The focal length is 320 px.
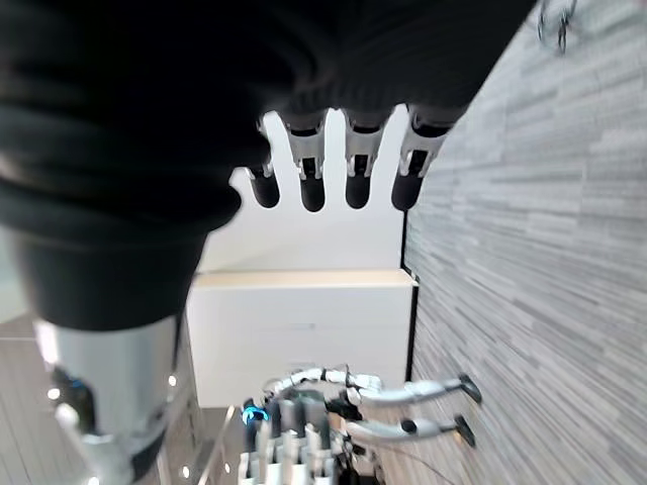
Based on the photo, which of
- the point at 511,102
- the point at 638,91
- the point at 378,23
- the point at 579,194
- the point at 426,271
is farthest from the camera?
the point at 426,271

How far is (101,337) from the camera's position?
0.070 meters

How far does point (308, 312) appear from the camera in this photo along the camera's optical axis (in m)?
2.517

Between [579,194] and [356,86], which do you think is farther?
[579,194]

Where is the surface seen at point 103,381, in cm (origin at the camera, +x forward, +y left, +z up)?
(7.5, 4.8, -2.8)

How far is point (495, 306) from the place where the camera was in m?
1.387

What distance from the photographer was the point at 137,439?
8.8 cm

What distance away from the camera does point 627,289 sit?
2.616 ft

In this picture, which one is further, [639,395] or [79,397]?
[639,395]

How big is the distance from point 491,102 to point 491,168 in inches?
11.48

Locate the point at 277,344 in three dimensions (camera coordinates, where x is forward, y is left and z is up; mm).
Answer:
(2595, 249, -694)

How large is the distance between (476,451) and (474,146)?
58.34 inches

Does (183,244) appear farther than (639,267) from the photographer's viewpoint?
No

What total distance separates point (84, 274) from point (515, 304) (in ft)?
4.827

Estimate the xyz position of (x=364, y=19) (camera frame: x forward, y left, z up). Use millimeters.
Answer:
(61, -11, 45)

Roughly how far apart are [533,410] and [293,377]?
99.7 cm

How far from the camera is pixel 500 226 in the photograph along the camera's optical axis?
134.1cm

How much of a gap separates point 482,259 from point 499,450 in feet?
2.681

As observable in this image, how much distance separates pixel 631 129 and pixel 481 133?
0.767 m

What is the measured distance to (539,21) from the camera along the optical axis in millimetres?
1099

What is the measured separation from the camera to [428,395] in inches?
60.86

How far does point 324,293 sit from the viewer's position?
8.118ft

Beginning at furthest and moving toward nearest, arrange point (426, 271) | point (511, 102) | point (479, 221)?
point (426, 271)
point (479, 221)
point (511, 102)
